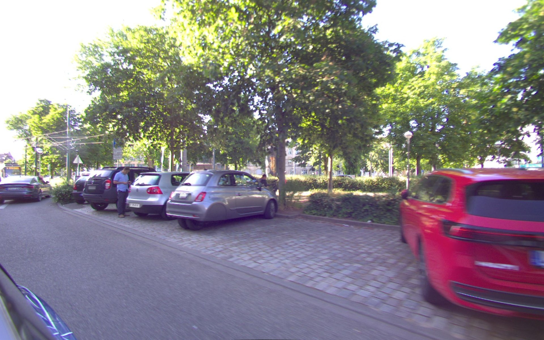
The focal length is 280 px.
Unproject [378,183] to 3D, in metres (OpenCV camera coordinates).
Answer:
(7.72, 0.96, 19.68)

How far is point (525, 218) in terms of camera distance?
2121mm

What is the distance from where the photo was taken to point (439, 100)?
22903mm

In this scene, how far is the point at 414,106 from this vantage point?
74.6ft

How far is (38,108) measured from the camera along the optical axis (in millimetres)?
52789

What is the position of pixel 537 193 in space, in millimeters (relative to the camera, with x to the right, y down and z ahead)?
(2241, 195, 2348)

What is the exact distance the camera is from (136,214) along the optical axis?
9233 mm

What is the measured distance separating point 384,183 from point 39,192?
68.5ft

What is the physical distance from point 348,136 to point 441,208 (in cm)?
876

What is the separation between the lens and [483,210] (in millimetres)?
2281

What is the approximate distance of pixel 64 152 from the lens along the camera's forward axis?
4514 cm

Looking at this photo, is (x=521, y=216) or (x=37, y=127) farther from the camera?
(x=37, y=127)

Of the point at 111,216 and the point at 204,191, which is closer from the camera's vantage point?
the point at 204,191

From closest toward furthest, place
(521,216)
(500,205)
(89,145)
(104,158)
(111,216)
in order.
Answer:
(521,216), (500,205), (111,216), (89,145), (104,158)

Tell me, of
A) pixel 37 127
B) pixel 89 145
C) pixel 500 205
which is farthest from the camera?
pixel 89 145

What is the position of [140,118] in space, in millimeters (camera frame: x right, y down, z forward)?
(-5428, -2114, 12082)

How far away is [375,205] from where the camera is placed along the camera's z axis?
7994 mm

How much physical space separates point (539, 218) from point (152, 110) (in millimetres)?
13099

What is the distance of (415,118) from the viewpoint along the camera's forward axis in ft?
76.6

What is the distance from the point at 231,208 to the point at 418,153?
21.2 meters

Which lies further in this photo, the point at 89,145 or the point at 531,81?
the point at 89,145

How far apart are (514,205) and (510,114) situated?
11978 mm

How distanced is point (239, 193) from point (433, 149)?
20155 millimetres
